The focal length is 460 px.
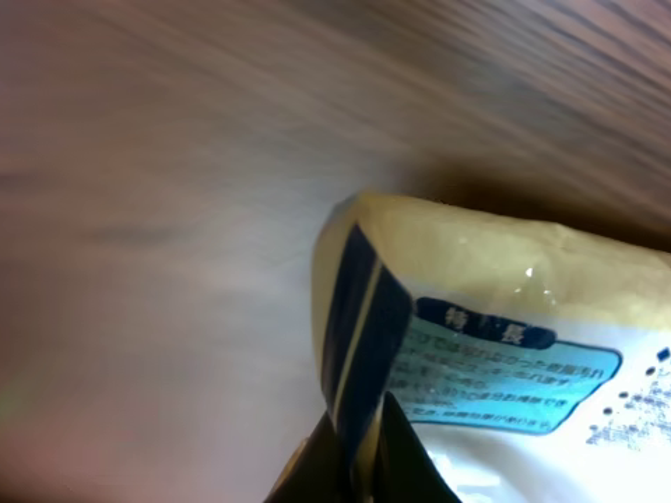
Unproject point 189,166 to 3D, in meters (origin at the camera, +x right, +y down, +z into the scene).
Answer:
(-0.045, -0.026, 0.144)

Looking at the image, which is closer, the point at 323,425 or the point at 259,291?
the point at 323,425

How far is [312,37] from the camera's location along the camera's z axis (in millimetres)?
119

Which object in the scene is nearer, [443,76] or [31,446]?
[443,76]

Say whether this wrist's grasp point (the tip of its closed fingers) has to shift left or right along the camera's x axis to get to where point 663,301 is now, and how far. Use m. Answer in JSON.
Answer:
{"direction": "right", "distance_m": 0.082}

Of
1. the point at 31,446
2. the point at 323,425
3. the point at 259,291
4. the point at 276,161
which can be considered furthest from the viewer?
the point at 31,446

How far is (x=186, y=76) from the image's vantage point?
130 mm

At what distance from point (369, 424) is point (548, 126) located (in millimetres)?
92

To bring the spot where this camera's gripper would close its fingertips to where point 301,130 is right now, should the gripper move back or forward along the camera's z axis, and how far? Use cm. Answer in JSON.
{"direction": "forward", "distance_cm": 3.7}

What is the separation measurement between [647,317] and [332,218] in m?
0.093

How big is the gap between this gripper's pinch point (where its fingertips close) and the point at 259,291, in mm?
78

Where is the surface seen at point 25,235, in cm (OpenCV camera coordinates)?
(-11.1, -0.6, 16.9)

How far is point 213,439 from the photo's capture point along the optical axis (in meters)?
0.208

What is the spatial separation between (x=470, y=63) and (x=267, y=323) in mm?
111

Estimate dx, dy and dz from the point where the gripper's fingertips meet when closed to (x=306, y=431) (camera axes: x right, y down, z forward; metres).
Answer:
(-0.018, 0.042, 0.100)

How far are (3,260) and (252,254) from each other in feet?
0.321

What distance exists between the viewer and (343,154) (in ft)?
0.438

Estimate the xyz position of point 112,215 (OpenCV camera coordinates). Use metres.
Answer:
(-0.075, -0.012, 0.158)

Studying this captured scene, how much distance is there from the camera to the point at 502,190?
13.0 centimetres

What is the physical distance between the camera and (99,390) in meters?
0.204

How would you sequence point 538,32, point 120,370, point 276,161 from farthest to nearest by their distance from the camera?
1. point 120,370
2. point 276,161
3. point 538,32

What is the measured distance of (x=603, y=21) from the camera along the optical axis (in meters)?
0.105

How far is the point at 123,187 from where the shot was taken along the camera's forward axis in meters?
0.152

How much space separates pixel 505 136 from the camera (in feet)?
0.402

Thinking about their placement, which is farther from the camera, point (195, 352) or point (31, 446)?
point (31, 446)

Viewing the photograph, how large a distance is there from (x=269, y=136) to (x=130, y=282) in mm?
81

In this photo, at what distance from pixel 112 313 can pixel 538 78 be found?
168mm
